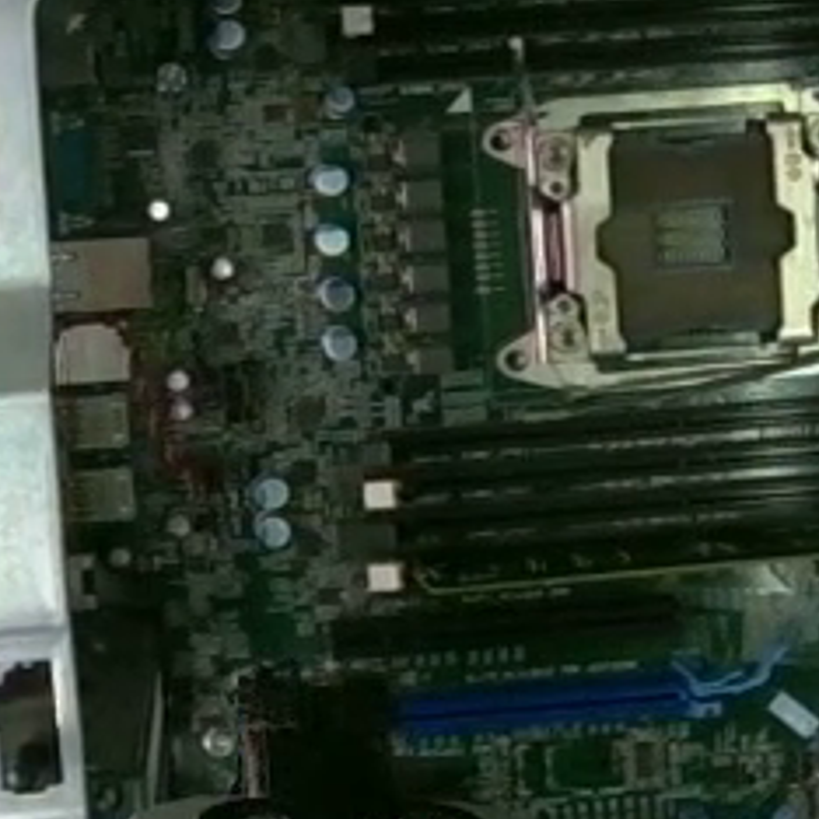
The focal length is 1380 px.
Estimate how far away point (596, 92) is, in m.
0.349
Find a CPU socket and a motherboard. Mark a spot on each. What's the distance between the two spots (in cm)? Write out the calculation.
CPU socket: pixel (694, 222), depth: about 34.8 cm
Motherboard: pixel (645, 323), depth: about 34.9 cm
Offset in the image plane: about 2.9 cm
Depth offset = 34.9 - 34.8 = 0.1 cm
Total distance = sqrt(offset in the image plane^2 + depth offset^2) = sqrt(2.9^2 + 0.1^2) = 2.9 cm
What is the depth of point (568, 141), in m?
0.347
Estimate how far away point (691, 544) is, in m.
0.348
